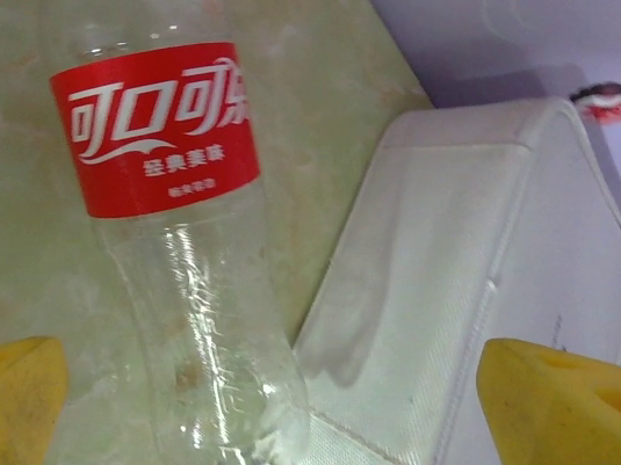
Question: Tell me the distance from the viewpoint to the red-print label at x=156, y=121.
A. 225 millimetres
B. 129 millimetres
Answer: B. 129 millimetres

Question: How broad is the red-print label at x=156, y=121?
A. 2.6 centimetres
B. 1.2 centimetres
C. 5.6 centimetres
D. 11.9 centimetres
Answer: C. 5.6 centimetres

